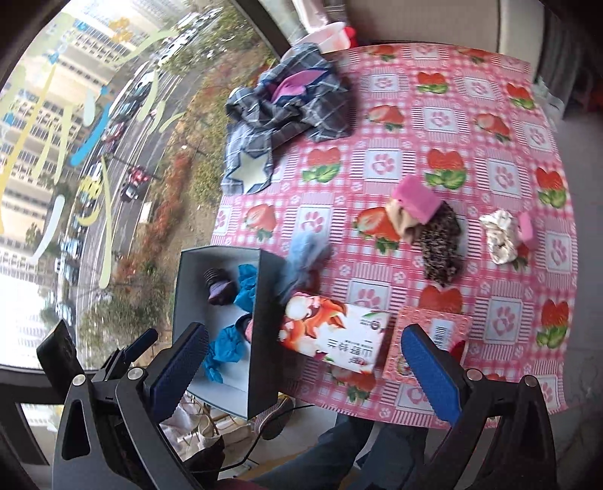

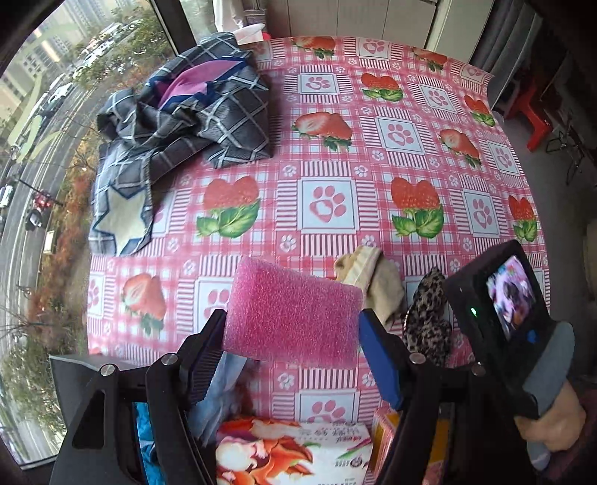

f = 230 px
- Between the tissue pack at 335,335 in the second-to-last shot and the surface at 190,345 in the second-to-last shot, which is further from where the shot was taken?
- The tissue pack at 335,335 in the second-to-last shot.
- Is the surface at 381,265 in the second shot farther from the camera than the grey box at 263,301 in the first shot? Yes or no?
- No.
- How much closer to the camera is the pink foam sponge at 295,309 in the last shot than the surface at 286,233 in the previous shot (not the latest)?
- 35 centimetres.
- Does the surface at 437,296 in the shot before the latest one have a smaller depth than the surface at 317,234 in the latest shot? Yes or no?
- No.
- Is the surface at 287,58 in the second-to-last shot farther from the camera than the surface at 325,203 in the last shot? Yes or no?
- Yes.
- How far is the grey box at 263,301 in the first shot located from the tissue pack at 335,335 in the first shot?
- Roughly 12 centimetres.
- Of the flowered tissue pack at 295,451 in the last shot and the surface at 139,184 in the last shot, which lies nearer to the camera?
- The flowered tissue pack at 295,451 in the last shot.
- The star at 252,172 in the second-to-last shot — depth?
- Roughly 50 centimetres.
